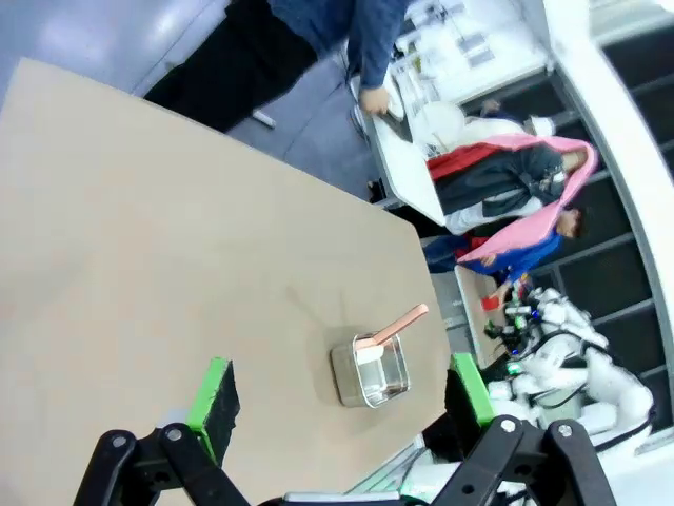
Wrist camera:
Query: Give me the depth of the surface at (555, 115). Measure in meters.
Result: Looks like 3.81m.
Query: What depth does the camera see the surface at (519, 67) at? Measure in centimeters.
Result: About 357cm from the camera.
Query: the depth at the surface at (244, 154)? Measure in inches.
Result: It's 24in away.
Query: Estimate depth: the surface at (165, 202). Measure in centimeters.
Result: It's about 45cm away.
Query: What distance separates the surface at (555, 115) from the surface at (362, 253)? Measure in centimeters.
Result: I get 425cm.
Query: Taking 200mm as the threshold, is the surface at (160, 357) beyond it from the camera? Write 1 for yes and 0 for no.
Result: 1
